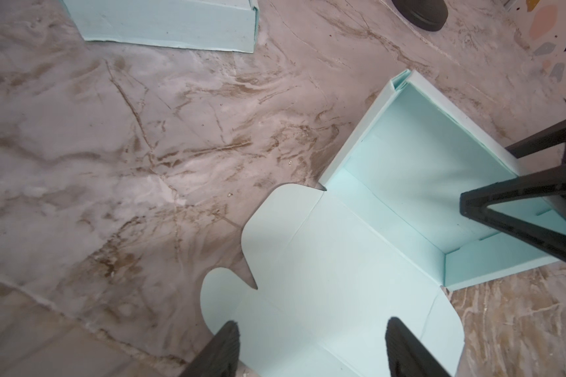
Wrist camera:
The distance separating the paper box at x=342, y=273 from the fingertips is 11 centimetres.
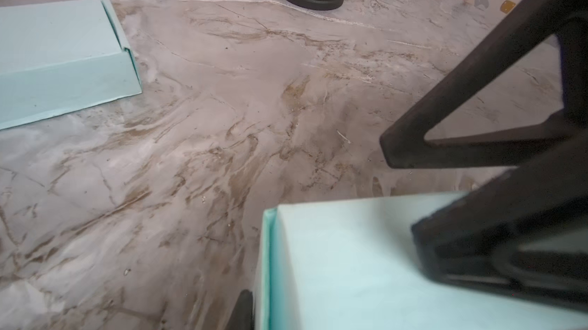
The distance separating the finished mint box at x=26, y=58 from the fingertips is 25 centimetres.
